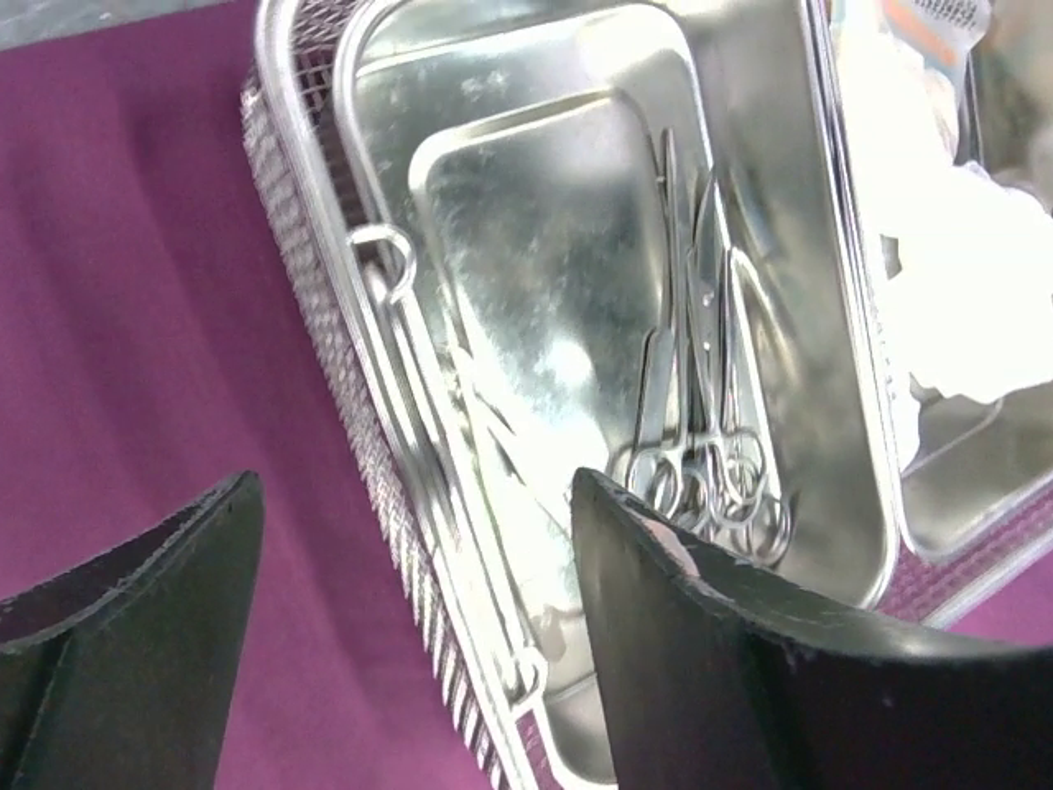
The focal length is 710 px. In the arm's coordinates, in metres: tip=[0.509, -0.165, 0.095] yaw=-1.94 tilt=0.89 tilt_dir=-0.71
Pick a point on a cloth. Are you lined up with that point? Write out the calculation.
Cloth: at (17, 354)
Spot straight below the gripper: (399, 479)
Gap right in the picture ≈ -0.082 m
Gap up in the picture ≈ 0.028 m
Picture right, in the arm's axes = (cos(yaw), sin(yaw)) = (cos(-1.94), sin(-1.94)) = (-0.361, -0.933)
Picture up, in the arm's axes = (-sin(yaw), cos(yaw)) = (0.933, -0.361)
Move = gap right × picture right + gap up × picture up = -0.082 × (-0.361, -0.933) + 0.028 × (0.933, -0.361) = (0.056, 0.066) m
New position = tip + move = (0.509, -0.165) + (0.056, 0.066) = (0.565, -0.099) m
Length of the move = √(0.056² + 0.066²) = 0.087 m
Lined up (within 0.02 m)? 0.087 ≥ 0.02, so no
